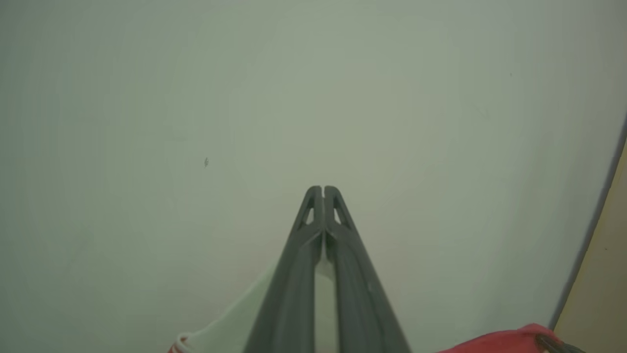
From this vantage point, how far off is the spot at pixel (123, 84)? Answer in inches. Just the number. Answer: 9.0
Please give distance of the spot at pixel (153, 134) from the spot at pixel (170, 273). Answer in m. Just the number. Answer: 0.163
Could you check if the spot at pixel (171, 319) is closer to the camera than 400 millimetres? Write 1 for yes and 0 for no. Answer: 1
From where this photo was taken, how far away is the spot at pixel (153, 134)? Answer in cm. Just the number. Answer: 24.7
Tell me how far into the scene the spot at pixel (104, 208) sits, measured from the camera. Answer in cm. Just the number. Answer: 23.7
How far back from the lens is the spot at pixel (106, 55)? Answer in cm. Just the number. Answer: 22.0
